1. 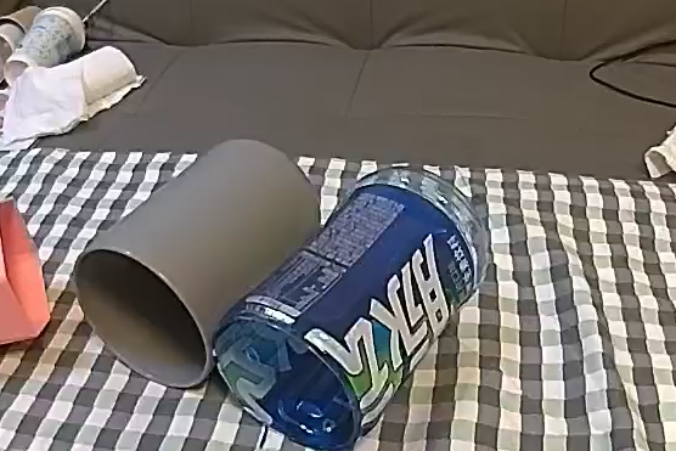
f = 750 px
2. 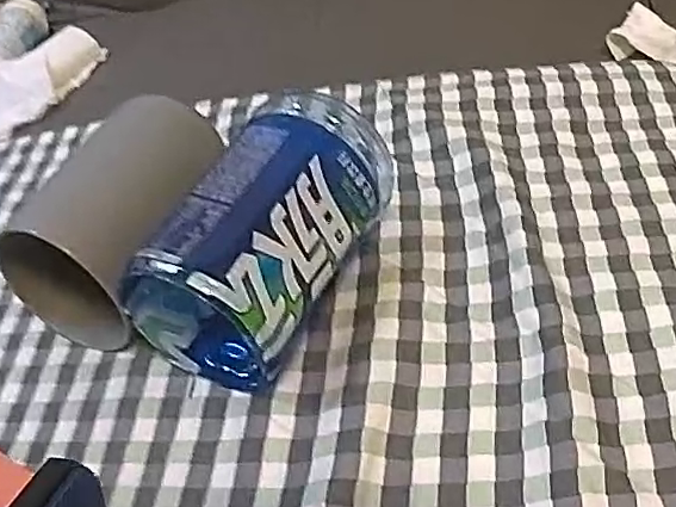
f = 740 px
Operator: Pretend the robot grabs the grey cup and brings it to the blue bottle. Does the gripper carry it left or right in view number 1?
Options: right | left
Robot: right
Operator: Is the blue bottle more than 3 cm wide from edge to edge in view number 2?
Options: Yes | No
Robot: Yes
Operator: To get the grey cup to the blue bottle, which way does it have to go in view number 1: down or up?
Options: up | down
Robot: down
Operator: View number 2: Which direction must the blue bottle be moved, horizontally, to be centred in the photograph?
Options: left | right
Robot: right
